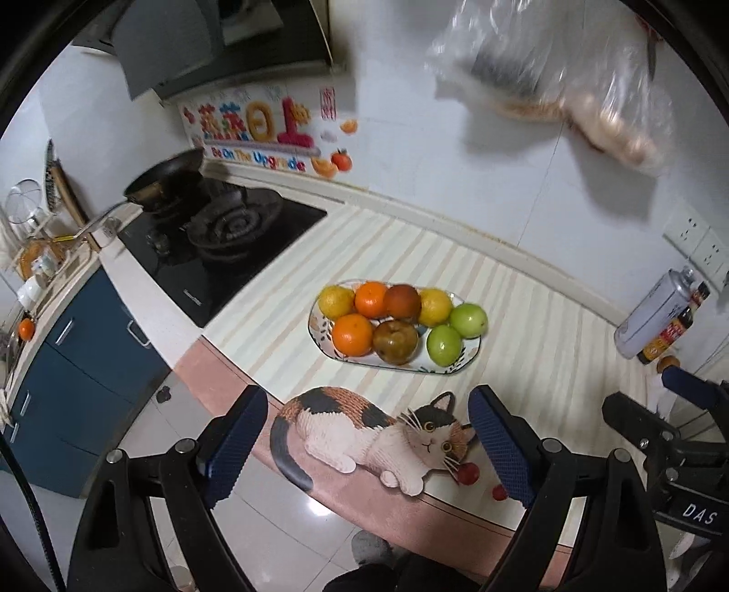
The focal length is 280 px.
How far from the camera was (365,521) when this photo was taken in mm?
291

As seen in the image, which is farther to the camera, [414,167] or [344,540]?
[344,540]

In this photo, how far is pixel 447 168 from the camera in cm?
48.7

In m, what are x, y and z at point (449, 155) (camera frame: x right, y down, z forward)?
(0.159, -0.298, 0.462)

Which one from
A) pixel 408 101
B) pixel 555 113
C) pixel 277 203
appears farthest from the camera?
pixel 277 203

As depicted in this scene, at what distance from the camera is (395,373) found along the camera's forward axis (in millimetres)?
420

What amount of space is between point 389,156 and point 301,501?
1.199 meters

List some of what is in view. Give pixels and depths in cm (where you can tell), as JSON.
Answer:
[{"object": "metal can", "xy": [656, 314]}, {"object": "gas stove", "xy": [218, 237], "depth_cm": 58.6}, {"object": "pan", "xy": [164, 178], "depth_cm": 58.3}, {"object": "oval patterned plate", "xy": [460, 364], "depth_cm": 39.6}]

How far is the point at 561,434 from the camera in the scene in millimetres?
341

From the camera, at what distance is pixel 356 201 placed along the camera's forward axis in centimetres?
66.6

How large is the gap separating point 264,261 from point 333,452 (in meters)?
0.404

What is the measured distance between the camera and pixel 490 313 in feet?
1.584

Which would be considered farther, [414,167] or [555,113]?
[414,167]

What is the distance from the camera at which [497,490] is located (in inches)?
11.58

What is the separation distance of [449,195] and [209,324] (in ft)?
1.787

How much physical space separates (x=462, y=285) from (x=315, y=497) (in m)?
0.450

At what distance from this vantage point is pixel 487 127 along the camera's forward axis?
0.377 meters

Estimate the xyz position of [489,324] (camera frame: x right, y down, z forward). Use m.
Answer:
(0.223, 0.026, 0.470)
